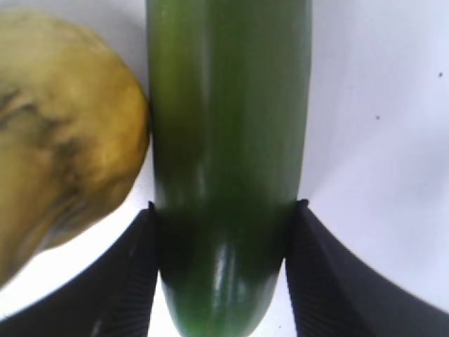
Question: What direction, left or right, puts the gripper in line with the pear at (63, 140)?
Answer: Left

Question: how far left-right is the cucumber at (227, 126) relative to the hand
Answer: Right by 0.1 centimetres

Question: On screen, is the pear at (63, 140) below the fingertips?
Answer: No

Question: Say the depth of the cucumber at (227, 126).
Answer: Approximately 8.9 centimetres

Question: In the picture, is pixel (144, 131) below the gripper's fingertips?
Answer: No

